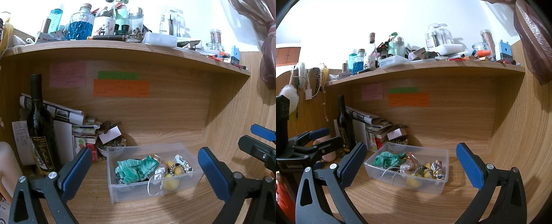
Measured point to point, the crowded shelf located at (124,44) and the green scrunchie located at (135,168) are 260 mm apart.
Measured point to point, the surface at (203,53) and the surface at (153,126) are 346 mm apart.
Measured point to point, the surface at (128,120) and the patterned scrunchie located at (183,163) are 261 mm apart.
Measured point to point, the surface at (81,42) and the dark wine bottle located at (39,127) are 193 mm apart.
